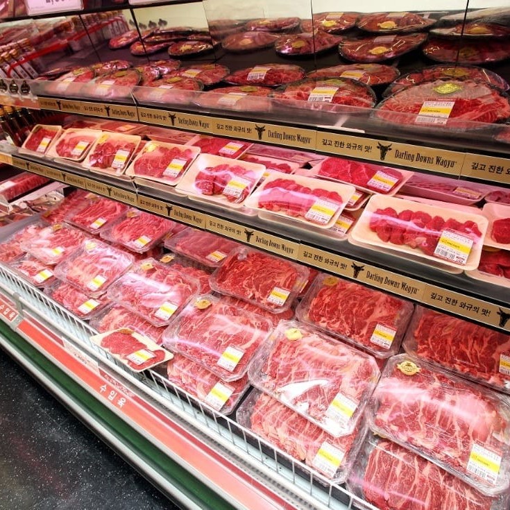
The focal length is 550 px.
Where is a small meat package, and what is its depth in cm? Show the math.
Pixel: (423, 231)
Endpoints: (359, 218), (481, 243)
Size in pixels = √((481 − 359)² + (243 − 218)²) = 125 px
Real size ≈ 20.9 cm
Distance from the camera = focal length × real size / size in pixels = 550 × 20.9 / 125 = 92.0 cm
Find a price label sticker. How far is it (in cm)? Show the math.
Pixel: (454, 247)
Endpoints: (438, 242), (470, 252)
Size in pixels = √((470 − 438)² + (252 − 242)²) = 34 px
Real size ≈ 5.4 cm
Distance from the camera = focal length × real size / size in pixels = 550 × 5.4 / 34 = 87.4 cm
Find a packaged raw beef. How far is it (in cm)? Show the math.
Pixel: (316, 376)
Endpoints: (261, 347), (364, 404)
Size in pixels = √((364 − 261)² + (404 − 347)²) = 118 px
Real size ≈ 21.9 cm
Distance from the camera = focal length × real size / size in pixels = 550 × 21.9 / 118 = 102.1 cm
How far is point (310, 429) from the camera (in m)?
0.967
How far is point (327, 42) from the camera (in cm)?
124.8
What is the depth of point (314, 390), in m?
0.998
